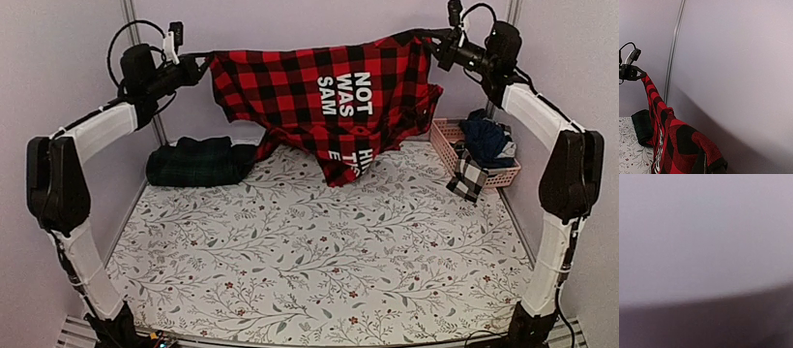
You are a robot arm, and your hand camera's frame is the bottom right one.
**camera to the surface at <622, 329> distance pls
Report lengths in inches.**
13.0 inches

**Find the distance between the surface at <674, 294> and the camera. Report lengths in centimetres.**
34.9 centimetres

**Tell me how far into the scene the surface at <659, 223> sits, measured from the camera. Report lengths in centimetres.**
29.7 centimetres

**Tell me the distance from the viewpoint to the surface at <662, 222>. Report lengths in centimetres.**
29.8 centimetres

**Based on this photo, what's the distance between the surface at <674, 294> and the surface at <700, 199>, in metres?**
0.133 metres

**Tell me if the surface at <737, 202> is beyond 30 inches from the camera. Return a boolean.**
false

